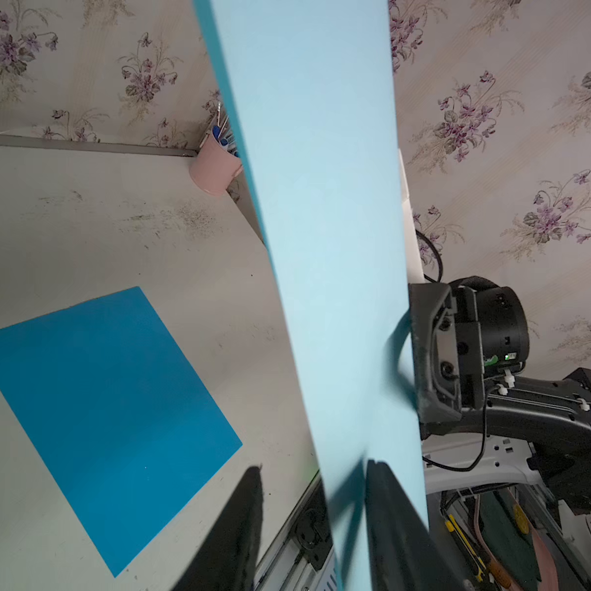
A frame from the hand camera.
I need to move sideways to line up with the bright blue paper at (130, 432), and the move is 249mm to the left.
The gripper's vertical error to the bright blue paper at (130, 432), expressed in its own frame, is 263mm down.
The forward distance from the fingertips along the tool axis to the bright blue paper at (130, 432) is 248mm.
